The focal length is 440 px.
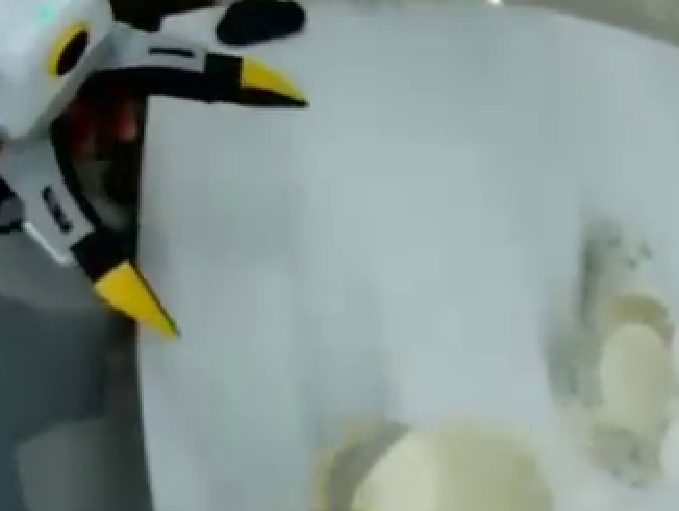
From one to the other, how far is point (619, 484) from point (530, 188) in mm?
279

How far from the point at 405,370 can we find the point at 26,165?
27.5 cm

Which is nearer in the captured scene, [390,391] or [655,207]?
[390,391]

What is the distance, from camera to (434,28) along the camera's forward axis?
0.469 meters

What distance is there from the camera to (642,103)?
18.32 inches

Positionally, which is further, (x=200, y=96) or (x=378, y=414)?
(x=378, y=414)

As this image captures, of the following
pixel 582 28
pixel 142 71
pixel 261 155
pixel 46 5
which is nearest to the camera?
pixel 46 5

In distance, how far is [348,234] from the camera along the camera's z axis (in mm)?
352

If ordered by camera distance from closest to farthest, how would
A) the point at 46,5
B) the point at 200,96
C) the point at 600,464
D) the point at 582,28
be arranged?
the point at 46,5, the point at 200,96, the point at 600,464, the point at 582,28

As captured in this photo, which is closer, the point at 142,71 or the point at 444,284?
the point at 142,71

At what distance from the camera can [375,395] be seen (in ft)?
0.997

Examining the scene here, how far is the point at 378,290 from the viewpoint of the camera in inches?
13.20

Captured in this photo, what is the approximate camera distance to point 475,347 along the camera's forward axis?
12.69 inches

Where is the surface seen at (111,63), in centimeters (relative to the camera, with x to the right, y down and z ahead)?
(-11.9, -10.7, 19.7)

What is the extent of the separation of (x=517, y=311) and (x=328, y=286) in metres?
0.154

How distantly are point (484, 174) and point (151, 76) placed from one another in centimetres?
29.1

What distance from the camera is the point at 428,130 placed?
1.318 feet

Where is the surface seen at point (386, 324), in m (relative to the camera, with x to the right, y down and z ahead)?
(0.035, 0.051, 0.325)

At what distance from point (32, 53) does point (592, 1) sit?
102.04 inches

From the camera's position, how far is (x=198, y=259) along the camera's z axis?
13.27 inches

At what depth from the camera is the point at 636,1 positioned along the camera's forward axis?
1.879 metres

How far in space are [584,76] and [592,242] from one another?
0.828 ft

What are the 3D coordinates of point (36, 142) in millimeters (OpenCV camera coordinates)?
(-142, -59, 170)
